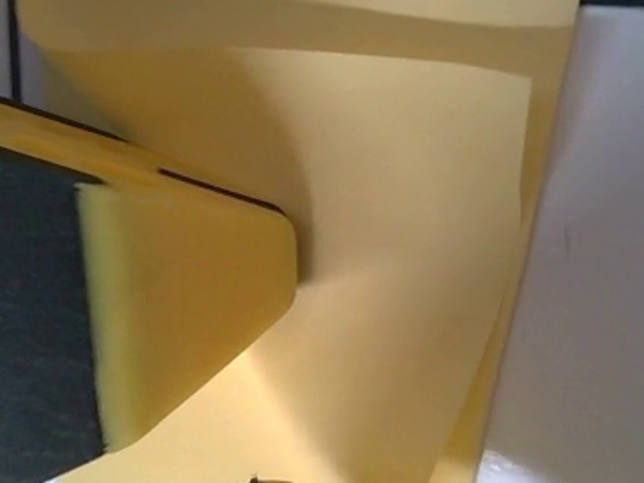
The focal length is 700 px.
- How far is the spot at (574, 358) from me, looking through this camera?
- Estimated at 9.5 cm.
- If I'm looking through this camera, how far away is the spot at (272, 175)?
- Its depth is about 11.4 cm.
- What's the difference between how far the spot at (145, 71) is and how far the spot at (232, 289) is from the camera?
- It's 2.6 cm farther away.
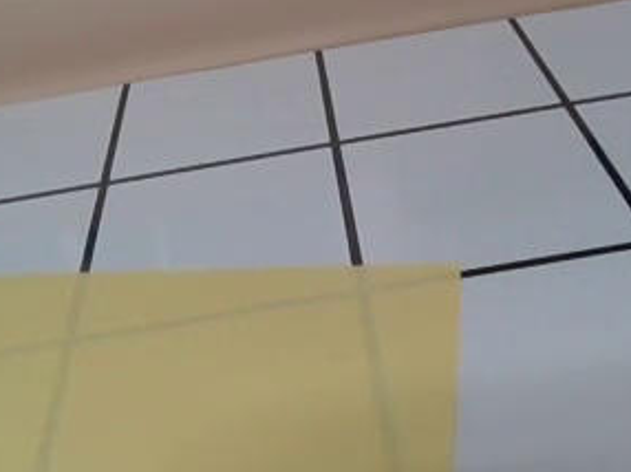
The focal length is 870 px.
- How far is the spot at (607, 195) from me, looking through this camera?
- Estimated at 31.5 cm.
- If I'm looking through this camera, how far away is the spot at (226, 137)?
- Its depth is about 39.1 cm.
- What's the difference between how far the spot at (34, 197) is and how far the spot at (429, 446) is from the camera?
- It's 14.1 cm farther away.
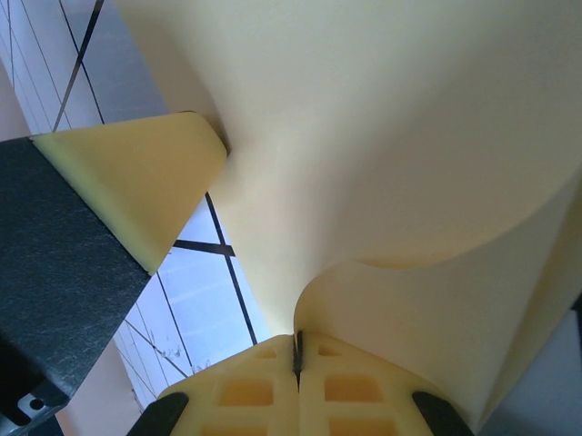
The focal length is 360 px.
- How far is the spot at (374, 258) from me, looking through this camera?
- Estimated at 7.1 cm.
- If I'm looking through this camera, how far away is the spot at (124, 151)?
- Its depth is about 7.6 cm.
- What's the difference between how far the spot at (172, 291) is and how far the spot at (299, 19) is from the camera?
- It's 13.0 cm farther away.
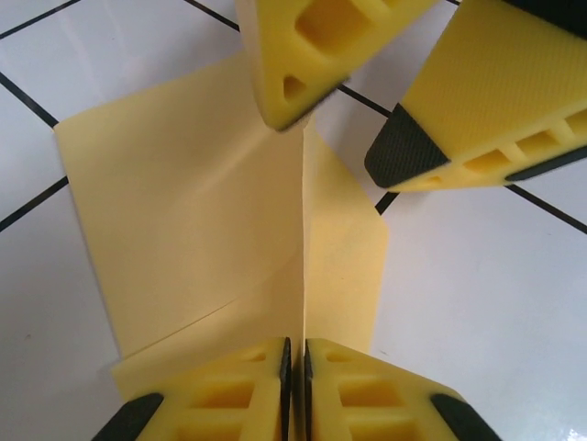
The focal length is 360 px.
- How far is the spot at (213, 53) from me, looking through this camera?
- Estimated at 17.8 cm.
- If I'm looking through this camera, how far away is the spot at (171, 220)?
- Its depth is about 13.3 cm.
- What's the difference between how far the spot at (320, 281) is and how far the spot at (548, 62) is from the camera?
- It's 5.9 cm farther away.
